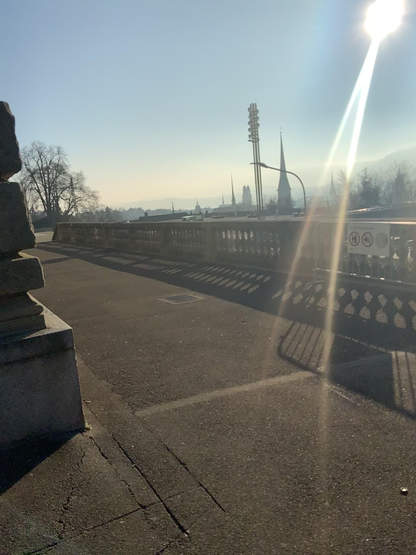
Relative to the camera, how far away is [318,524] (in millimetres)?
2139

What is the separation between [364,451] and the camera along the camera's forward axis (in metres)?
2.72

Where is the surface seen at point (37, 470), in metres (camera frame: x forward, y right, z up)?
(2.68, -1.00, -1.17)

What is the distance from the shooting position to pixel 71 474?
8.64 feet

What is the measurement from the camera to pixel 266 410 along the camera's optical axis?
3.29m

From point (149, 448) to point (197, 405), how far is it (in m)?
0.64

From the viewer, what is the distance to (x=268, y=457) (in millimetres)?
2695

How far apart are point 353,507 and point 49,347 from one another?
203cm

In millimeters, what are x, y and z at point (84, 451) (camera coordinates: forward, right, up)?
(2885, -774, -1133)

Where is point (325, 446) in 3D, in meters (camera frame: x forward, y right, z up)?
(2.78, 0.72, -1.07)

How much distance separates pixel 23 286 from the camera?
303 centimetres

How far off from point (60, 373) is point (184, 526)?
138cm

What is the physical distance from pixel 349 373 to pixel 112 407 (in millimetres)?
2037

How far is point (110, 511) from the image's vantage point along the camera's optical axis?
230 centimetres

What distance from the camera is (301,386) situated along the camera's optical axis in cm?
365

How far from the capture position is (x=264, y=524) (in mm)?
2150
